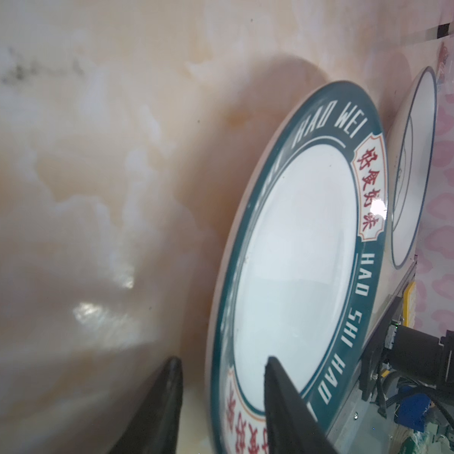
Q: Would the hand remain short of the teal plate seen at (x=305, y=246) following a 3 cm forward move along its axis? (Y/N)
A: Y
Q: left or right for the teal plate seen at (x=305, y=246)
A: Right, judging by the image.
